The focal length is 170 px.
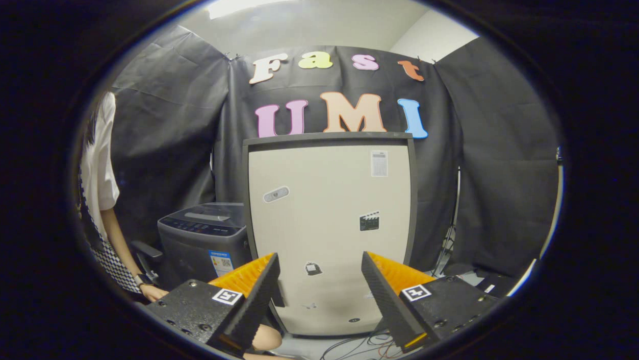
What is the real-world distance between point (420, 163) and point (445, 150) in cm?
21.3

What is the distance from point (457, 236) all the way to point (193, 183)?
1.547 meters

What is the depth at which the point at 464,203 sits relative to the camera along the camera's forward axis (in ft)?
2.217

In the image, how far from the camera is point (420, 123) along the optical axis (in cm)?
75.9

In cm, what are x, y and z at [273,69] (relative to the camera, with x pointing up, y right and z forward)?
(77.5, -28.4, 76.9)

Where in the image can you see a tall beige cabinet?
(329, 221)

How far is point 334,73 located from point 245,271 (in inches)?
40.70

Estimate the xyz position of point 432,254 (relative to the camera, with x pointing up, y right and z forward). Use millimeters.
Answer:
(-518, 696, 757)

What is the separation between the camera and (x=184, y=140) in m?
0.607

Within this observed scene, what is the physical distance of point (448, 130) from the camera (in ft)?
2.392

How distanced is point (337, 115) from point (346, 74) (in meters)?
0.338

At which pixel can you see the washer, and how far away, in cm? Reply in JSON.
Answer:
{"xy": [204, 238], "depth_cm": 26.9}

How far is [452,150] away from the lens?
73.9 centimetres

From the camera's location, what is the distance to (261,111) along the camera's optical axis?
0.789 m

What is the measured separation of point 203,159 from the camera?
764mm

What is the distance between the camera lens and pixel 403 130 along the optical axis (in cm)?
76.6
